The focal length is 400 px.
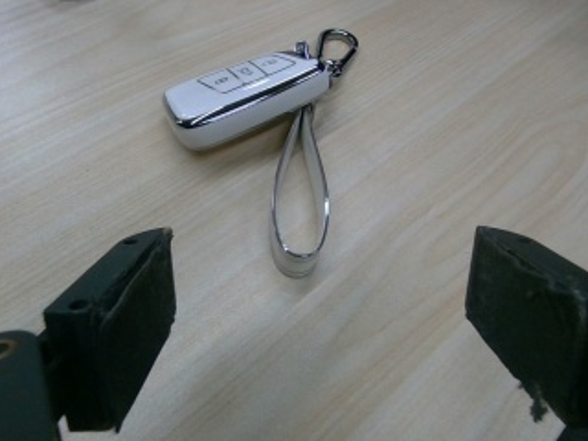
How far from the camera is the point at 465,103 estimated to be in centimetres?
20.4

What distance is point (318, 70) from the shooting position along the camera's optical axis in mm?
163

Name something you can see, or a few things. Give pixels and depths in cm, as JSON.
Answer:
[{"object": "clasp", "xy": [337, 45], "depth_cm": 21.9}, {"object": "key fob", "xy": [245, 98], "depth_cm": 15.6}]

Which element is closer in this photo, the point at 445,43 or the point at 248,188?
the point at 248,188

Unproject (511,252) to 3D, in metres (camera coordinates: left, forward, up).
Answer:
(-0.044, 0.081, -0.007)

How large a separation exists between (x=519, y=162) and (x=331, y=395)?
13.8 centimetres

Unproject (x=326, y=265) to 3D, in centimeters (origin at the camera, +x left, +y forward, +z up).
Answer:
(-1.2, 14.9, -1.7)

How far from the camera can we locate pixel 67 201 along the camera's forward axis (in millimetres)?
153

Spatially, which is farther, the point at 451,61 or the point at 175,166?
the point at 451,61

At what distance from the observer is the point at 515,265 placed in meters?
0.078

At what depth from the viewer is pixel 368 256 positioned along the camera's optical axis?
152 millimetres

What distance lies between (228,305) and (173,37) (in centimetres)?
15.2

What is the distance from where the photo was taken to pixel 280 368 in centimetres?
12.8

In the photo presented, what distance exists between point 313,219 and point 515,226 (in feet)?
0.278

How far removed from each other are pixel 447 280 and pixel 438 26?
167 millimetres

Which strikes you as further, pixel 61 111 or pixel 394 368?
pixel 61 111

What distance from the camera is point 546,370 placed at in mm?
70

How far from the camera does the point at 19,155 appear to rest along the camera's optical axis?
16.2cm
